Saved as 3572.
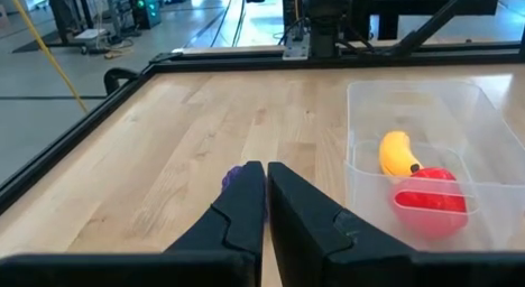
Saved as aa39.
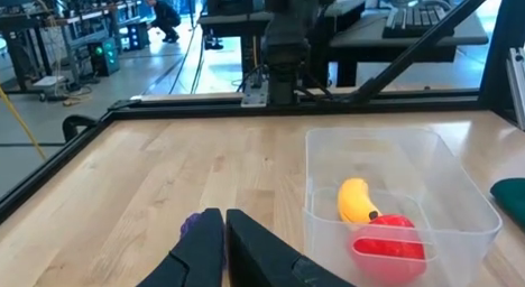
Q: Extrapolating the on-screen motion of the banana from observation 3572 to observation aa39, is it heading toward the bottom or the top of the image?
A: The bottom
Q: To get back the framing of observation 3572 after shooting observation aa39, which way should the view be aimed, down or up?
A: Down
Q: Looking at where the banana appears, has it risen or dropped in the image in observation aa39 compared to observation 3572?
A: Dropped
